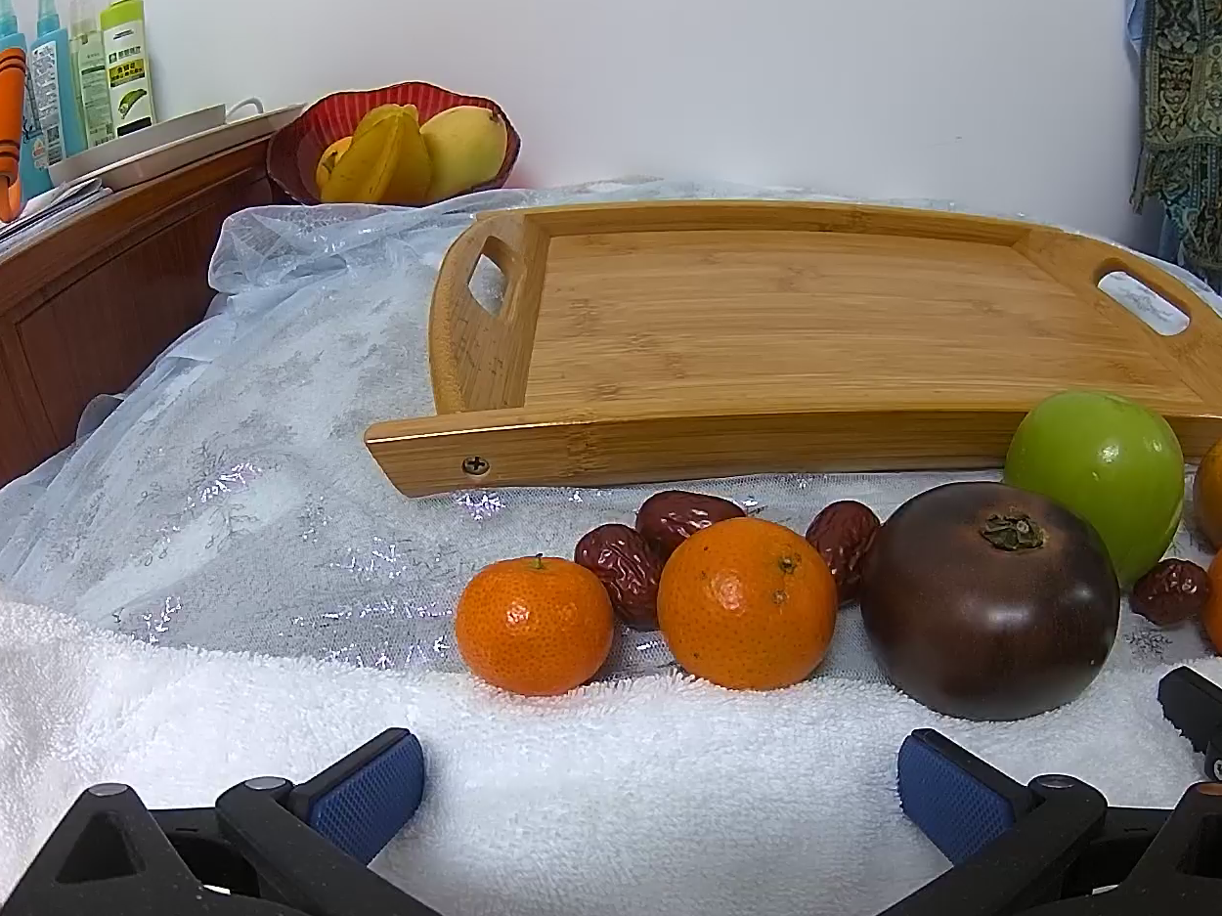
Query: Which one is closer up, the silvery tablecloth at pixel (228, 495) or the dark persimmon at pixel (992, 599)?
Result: The dark persimmon.
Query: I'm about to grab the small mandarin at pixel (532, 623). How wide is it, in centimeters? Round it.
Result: 4 cm.
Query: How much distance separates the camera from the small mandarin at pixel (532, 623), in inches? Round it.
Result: 6 in.
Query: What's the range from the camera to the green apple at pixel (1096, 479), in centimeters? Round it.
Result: 17 cm.
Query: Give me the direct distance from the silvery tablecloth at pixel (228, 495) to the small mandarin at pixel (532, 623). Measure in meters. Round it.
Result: 0.16 m.
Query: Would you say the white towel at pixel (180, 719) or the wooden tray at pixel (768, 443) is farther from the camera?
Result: The wooden tray.
